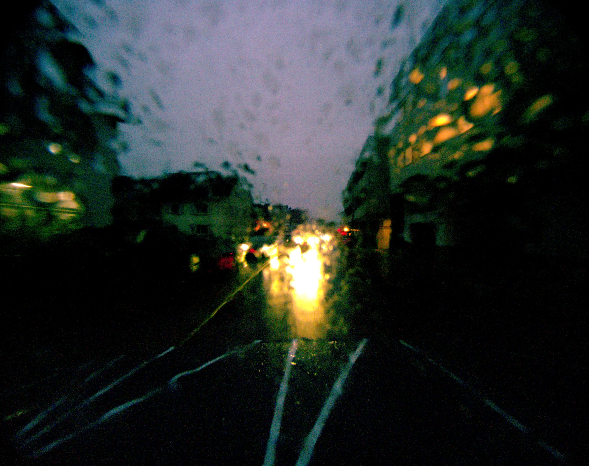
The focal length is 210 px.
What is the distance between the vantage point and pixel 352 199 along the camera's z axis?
105 ft

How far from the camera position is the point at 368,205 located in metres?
19.6

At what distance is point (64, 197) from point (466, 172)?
621 inches

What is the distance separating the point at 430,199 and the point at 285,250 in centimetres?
1420

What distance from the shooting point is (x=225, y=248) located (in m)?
6.77

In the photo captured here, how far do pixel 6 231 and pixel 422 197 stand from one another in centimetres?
1751

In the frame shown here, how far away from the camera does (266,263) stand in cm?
1239

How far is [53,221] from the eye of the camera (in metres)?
9.27

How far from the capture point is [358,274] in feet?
28.4

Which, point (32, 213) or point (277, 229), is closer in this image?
point (32, 213)

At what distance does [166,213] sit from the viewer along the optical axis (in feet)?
82.1

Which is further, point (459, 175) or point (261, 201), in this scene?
point (261, 201)

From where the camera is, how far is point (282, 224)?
48.5 meters

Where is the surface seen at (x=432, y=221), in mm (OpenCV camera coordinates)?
(7225, -713, 10944)

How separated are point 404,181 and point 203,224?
69.6 ft

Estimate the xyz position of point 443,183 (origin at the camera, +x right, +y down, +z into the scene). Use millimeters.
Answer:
(7272, -2520, 10152)

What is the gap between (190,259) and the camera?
14.5 ft

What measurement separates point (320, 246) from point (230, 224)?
39.9ft

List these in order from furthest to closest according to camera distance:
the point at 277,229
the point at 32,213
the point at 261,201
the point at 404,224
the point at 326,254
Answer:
the point at 277,229
the point at 261,201
the point at 326,254
the point at 404,224
the point at 32,213

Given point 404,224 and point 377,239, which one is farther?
point 377,239

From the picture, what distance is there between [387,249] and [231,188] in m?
19.0

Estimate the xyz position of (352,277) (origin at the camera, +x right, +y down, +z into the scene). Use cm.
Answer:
(228, 167, 830)

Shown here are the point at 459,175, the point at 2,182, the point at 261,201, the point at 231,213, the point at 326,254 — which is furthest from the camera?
the point at 231,213
